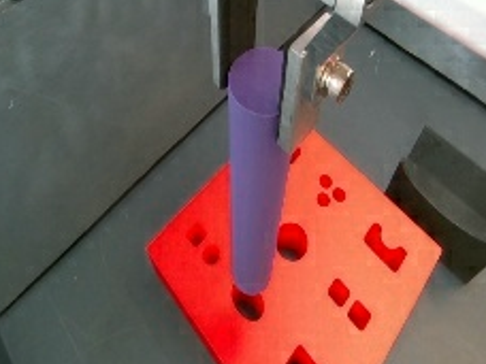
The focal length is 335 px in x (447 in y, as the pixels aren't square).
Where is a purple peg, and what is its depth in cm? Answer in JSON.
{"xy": [259, 179], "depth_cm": 17.0}
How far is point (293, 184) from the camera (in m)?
0.395
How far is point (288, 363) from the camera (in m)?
0.348
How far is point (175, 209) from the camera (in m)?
0.436
